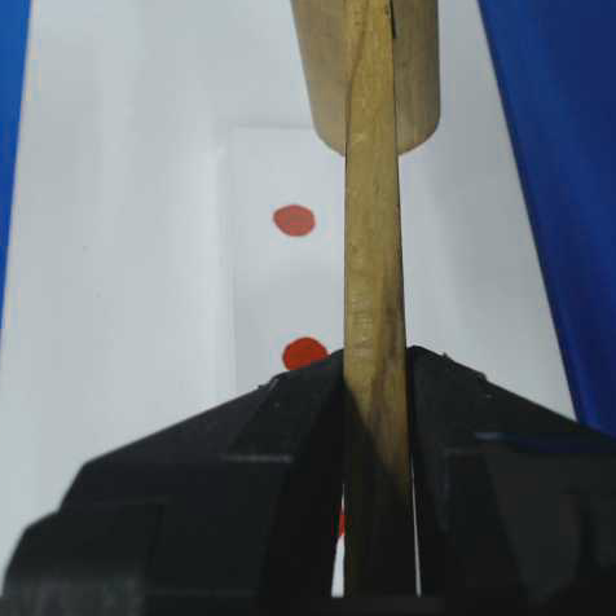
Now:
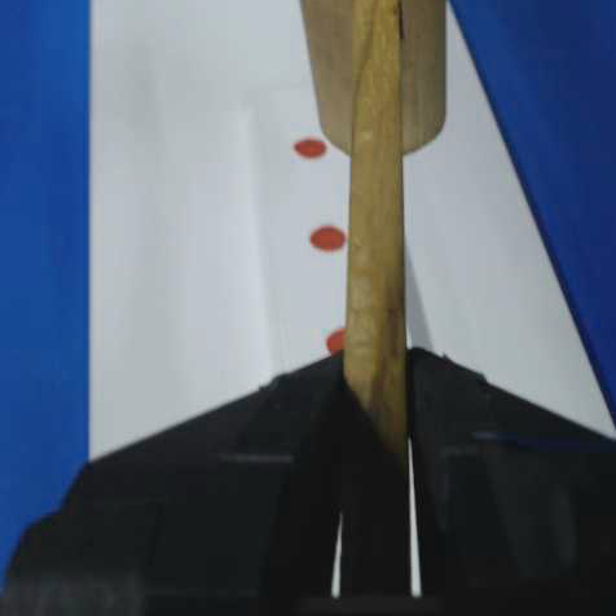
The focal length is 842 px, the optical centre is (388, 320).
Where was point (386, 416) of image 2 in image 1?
moved
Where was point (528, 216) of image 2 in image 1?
[540, 314]
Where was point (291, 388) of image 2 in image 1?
on the gripper
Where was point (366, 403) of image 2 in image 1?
moved
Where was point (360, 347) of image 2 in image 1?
moved
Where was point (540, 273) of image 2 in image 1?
[548, 395]
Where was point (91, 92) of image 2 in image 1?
[14, 90]
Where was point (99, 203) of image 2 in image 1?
[11, 256]
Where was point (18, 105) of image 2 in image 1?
out of view
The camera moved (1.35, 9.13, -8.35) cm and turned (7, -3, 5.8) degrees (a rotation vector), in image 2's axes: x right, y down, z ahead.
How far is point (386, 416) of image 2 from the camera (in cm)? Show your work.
In image 1: it moved, so can't triangulate
Depth by eye ≈ 13.6 cm
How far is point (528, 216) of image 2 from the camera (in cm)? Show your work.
In image 1: (540, 314)
Lens distortion: small
Without the rotation = (540, 314) rotated by (-7, 3, -5.8) degrees = (591, 400)
Parallax in y = 400 − 216 = 184 px
Pixels from centre = 400 − 320 = 80 px
Depth = (focal length × move down − pixels from centre × move ahead) ÷ parallax = (842 × 9.13 − 80 × (-8.35)) ÷ 184 = (7687.46 − (-668)) ÷ 184 = 8355.46 ÷ 184 = 45.4 cm
